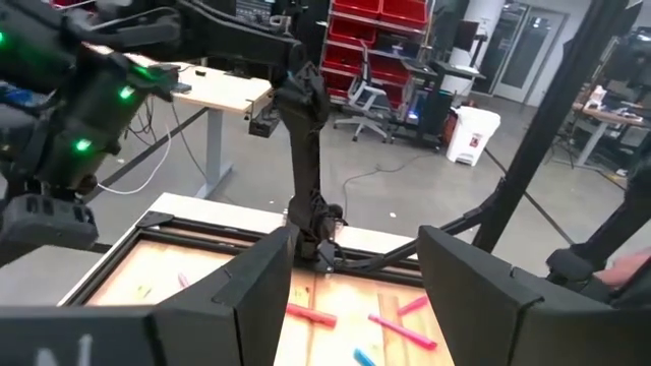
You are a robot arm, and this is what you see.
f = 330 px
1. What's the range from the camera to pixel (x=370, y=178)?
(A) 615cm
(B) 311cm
B
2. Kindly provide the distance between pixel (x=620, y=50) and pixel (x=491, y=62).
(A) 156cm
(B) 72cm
A
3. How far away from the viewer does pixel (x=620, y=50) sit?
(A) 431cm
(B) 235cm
A
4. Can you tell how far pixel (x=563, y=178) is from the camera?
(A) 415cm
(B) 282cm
A
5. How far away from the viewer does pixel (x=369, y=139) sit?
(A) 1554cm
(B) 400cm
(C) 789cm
B
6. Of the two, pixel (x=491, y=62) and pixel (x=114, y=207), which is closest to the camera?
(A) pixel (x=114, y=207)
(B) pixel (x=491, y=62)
A
